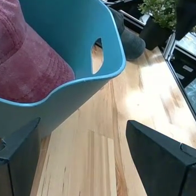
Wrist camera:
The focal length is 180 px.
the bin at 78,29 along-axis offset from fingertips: 15.2cm
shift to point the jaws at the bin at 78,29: 0.5cm to the left, 5.9cm up
